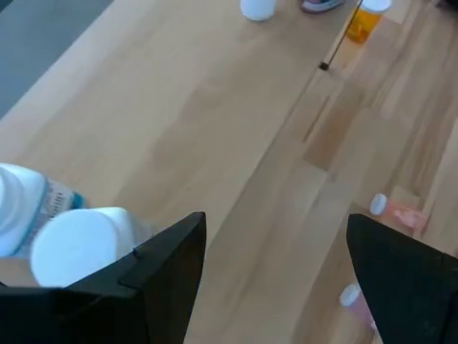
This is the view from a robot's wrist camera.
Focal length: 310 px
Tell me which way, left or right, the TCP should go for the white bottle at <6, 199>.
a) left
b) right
a
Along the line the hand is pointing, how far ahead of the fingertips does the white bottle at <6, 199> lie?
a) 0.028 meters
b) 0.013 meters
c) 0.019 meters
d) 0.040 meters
d
